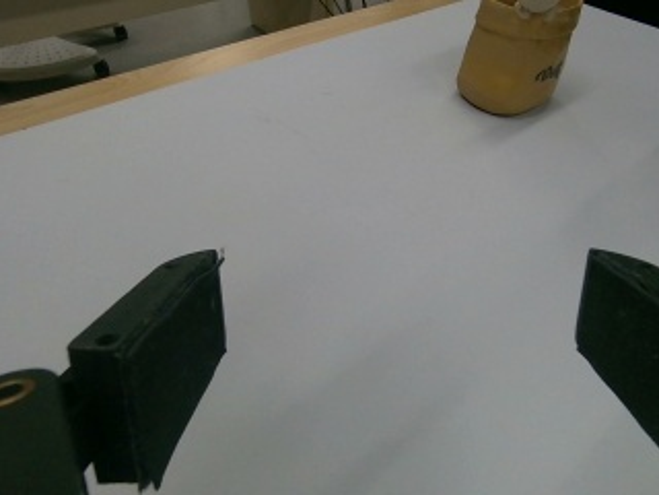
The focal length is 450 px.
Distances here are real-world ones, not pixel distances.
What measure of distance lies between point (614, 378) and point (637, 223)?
0.223 metres

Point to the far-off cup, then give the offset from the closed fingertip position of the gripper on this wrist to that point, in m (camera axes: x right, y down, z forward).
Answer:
(519, 54), offset (0.121, -0.146, 0.200)

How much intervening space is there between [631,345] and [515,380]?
0.125 m

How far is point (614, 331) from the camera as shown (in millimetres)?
84

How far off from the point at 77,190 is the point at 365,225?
18.6 centimetres

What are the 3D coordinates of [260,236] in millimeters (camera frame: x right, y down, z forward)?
(-39, -7, 262)

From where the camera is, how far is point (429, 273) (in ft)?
0.782

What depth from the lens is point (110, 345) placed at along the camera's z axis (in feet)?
0.221

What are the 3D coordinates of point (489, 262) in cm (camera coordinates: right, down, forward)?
(8.8, 0.9, 24.2)

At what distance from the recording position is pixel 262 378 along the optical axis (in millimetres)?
200

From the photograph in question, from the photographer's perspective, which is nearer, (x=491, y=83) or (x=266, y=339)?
(x=266, y=339)

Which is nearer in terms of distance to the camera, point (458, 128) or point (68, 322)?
point (68, 322)

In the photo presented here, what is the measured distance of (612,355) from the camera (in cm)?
8.5

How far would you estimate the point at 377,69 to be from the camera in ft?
1.331

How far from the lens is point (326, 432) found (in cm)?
18.2

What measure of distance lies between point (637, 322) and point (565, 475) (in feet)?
0.397

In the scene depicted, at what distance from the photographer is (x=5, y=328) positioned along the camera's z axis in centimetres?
22.3

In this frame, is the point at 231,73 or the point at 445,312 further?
the point at 231,73
